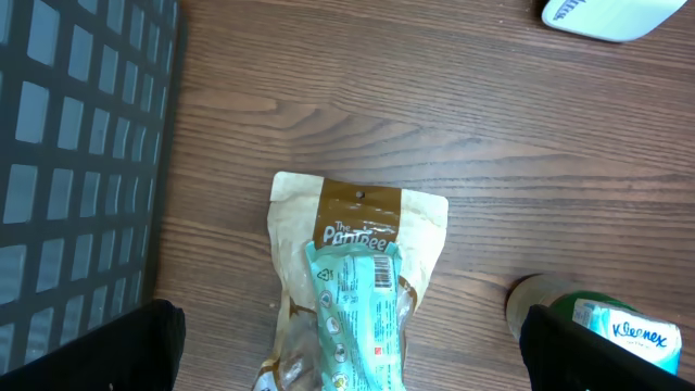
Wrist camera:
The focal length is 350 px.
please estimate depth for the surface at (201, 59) 320mm
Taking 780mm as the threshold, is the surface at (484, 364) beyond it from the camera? No
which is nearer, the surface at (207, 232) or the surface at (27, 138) The surface at (27, 138)
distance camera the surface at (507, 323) 311mm
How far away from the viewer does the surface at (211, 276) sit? 317mm
